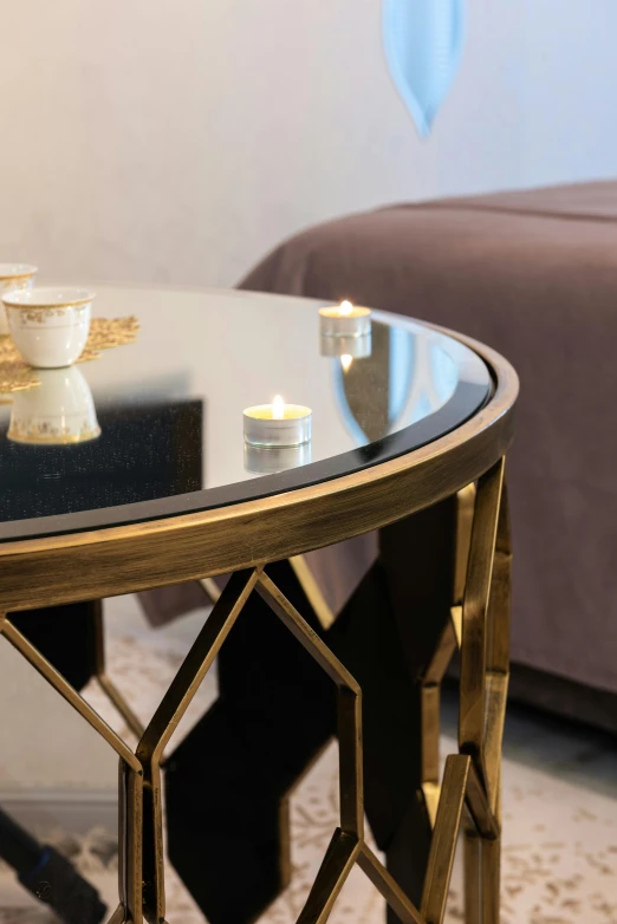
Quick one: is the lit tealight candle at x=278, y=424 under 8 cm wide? Yes.
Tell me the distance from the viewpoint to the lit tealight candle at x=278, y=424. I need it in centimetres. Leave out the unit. 98.0
